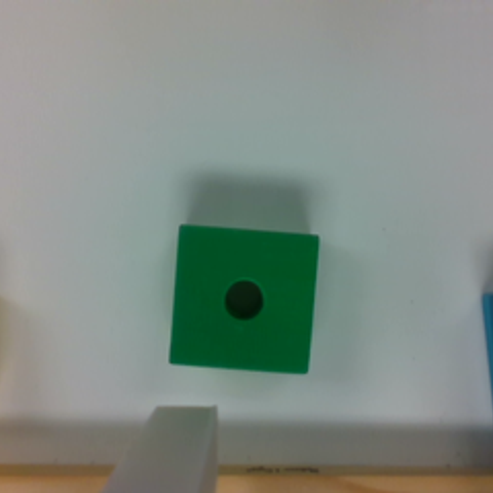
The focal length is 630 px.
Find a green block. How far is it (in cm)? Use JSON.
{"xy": [245, 282], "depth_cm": 27.8}
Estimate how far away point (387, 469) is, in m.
0.29
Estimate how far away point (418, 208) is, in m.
0.29
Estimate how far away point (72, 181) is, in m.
0.29
